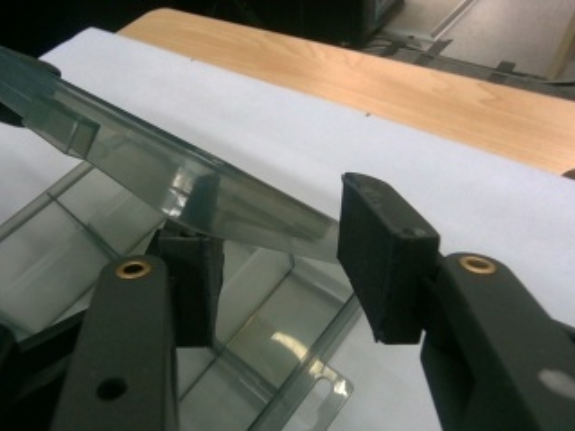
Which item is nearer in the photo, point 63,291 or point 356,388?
point 356,388

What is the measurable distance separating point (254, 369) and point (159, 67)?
0.326 m

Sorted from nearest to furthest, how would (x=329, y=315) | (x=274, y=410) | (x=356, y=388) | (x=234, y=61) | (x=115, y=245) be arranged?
(x=274, y=410) → (x=356, y=388) → (x=329, y=315) → (x=115, y=245) → (x=234, y=61)

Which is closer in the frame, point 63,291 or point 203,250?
point 203,250

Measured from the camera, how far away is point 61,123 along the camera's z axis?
0.121 meters

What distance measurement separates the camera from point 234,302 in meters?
0.195

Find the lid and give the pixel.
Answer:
[142, 171]

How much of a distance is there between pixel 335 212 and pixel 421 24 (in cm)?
173.3

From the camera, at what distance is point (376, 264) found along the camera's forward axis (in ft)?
0.276

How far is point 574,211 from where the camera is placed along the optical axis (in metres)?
0.230

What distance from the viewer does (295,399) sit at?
0.150 meters

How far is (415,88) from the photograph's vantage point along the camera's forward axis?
347 millimetres

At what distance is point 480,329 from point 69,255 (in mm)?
219

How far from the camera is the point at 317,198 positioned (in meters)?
0.258

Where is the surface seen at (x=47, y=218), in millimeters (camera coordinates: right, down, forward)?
(-154, 2, 238)

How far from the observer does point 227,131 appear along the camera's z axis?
1.027 ft

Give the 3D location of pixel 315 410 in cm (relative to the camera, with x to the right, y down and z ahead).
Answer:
(1.0, 7.4, 14.9)

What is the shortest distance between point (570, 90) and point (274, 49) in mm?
1270
